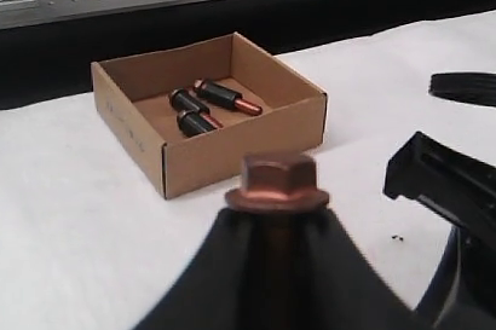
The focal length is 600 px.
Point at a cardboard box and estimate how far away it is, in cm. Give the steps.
Pixel: (132, 85)
Edge pixels: (115, 134), (322, 91)
Size in the image = √((322 - 115)² + (134 - 91)²) = 211 px
Actual size ≈ 16.9 cm
Depth = focal length · actual size / size in the image = 600 · 16.9 / 211 = 48.1 cm
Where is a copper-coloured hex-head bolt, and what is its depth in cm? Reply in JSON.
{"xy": [277, 180], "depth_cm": 10.8}
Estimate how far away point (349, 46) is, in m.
0.679
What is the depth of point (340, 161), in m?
0.482
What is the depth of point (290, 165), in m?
0.108
